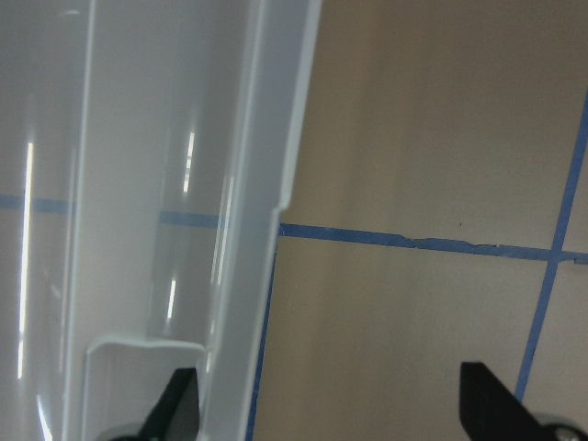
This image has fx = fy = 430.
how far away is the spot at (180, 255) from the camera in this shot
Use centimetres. About 32.7 centimetres from the camera.
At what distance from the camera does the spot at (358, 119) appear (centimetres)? The spot at (358, 119) sits about 31.7 centimetres away.
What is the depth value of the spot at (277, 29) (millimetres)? Maybe 298 millimetres.
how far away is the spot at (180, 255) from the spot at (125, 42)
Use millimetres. Best guess: 155 millimetres.
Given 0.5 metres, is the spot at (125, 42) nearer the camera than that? Yes
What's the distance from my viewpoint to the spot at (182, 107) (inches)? About 11.9 inches.
